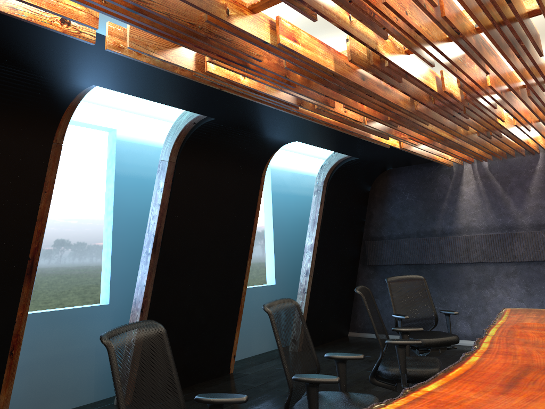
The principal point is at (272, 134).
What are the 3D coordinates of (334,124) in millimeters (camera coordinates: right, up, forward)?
(692, 113, 5207)

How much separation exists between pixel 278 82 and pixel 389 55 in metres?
0.92

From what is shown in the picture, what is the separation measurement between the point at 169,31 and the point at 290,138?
343 centimetres

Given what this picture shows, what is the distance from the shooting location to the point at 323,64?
3532mm

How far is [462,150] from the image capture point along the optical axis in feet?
22.3

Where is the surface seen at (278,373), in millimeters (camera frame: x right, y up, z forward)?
(76, -3231, 6324)

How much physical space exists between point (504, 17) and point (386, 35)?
719 mm

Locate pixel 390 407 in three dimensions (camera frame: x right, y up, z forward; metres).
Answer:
(0.56, -1.29, 2.22)

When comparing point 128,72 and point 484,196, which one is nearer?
point 128,72

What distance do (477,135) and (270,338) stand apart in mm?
4753

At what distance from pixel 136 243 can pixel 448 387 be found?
15.2 ft

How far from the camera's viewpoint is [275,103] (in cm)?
440

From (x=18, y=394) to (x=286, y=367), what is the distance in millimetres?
3438

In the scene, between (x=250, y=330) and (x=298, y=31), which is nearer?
(x=298, y=31)

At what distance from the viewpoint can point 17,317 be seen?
13.8ft

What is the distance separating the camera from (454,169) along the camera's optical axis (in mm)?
8210

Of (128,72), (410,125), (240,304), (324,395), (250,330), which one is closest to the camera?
(324,395)

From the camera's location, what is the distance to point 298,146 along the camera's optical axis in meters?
9.01

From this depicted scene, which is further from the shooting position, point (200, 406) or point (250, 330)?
point (250, 330)

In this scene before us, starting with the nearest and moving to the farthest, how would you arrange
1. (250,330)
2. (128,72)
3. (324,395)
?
1. (324,395)
2. (128,72)
3. (250,330)

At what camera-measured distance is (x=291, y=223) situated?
898cm

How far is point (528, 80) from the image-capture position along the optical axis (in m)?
4.10

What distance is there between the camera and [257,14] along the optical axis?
3.09 m
